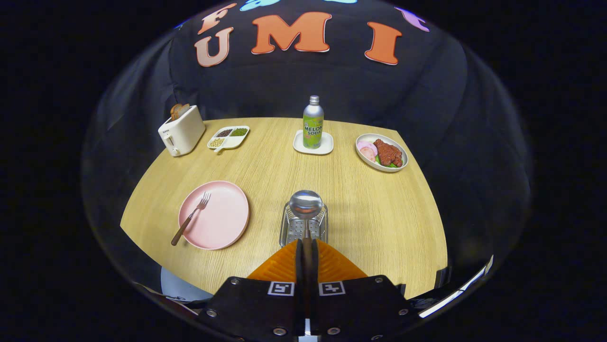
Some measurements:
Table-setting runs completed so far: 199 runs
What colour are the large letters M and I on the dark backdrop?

The letters M and I are orange.

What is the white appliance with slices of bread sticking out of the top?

A toaster

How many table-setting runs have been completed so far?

So far, 199 runs have been completed.

Do you think the spot at pixel x=319, y=109 or the spot at pixel x=399, y=132 is closer to the camera?

The spot at pixel x=319, y=109, it seems.

How much extra distance from the camera does the spot at pixel x=180, y=178 have compared with the fork at x=189, y=218?

117 mm farther.

So how far away from us is the spot at pixel x=311, y=142 in this picture?

471 mm or so.

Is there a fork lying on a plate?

Yes, a fork is lying on a plate.

how far away is the pink plate at x=223, y=218 from the camera in this shot

That's 312 mm.

